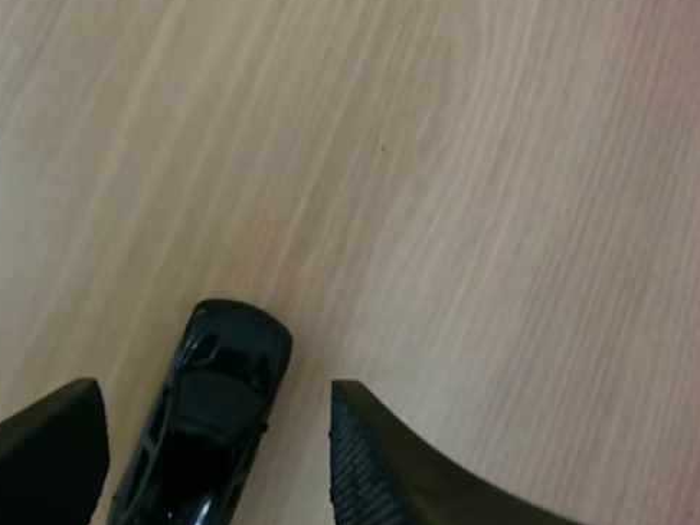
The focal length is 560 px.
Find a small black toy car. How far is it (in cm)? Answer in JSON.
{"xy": [205, 452], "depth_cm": 12.8}
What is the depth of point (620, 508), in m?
0.161
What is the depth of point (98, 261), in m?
0.148
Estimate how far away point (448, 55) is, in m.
0.163
